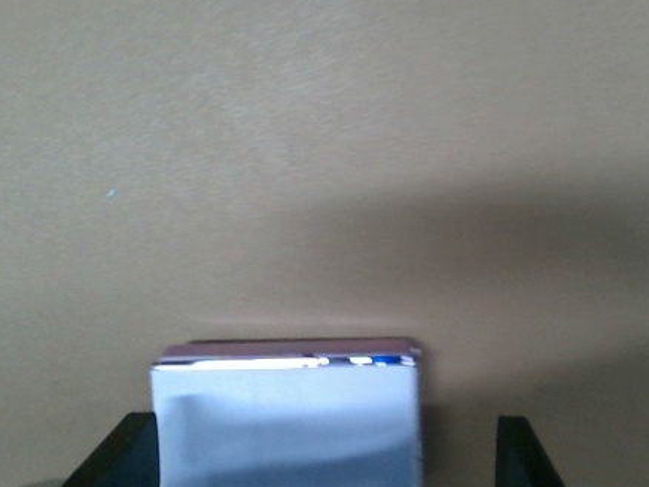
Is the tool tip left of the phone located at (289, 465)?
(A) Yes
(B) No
(B) No
